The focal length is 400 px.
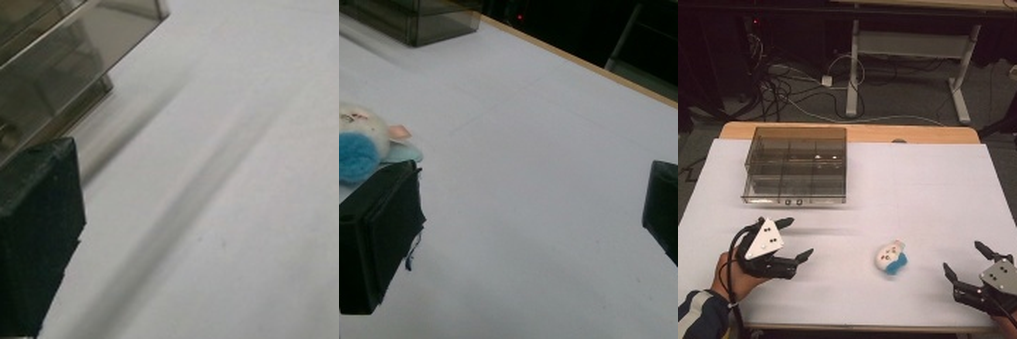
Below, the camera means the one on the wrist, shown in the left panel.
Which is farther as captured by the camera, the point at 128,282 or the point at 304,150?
the point at 304,150

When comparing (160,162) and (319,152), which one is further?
(160,162)

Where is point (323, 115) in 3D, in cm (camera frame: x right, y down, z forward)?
(8.7, -3.0, 22.1)

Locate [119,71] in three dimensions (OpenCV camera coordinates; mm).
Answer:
(-35, -71, 298)

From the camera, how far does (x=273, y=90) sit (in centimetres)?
24.5

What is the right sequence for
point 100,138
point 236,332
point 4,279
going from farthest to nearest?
point 100,138
point 236,332
point 4,279

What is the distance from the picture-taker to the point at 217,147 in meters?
0.225

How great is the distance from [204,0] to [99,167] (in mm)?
184

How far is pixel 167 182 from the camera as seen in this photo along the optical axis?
8.55 inches

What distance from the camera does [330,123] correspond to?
0.216 m

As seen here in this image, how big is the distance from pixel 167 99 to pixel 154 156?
0.164 ft

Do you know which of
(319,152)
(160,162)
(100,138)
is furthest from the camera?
(100,138)

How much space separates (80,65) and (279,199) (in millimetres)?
108

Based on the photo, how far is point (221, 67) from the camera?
27.3 centimetres

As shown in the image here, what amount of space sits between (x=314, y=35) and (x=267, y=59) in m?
0.039

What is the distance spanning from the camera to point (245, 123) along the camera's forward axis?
0.232 meters

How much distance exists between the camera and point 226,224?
7.49 inches

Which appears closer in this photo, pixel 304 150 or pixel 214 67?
pixel 304 150

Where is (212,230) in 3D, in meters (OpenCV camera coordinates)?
(0.021, 0.029, 0.190)

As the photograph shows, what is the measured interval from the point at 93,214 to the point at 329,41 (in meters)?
0.188

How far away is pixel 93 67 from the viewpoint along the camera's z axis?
6.81 inches

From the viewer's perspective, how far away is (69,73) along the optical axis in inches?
6.45

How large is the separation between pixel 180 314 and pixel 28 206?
0.348 feet
